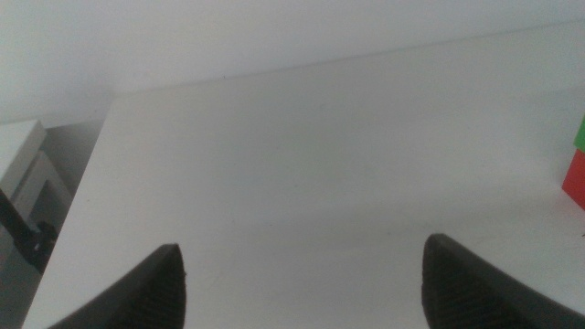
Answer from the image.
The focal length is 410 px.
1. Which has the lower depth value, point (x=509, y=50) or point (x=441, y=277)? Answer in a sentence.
Point (x=441, y=277) is in front.
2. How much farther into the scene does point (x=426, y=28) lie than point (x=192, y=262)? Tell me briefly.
25 centimetres more distance.
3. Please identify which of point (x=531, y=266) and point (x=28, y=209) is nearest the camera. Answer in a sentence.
Point (x=531, y=266) is closer to the camera.
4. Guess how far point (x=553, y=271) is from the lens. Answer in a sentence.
The camera is 30 centimetres from point (x=553, y=271).
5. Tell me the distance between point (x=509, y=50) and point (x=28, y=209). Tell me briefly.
66 centimetres
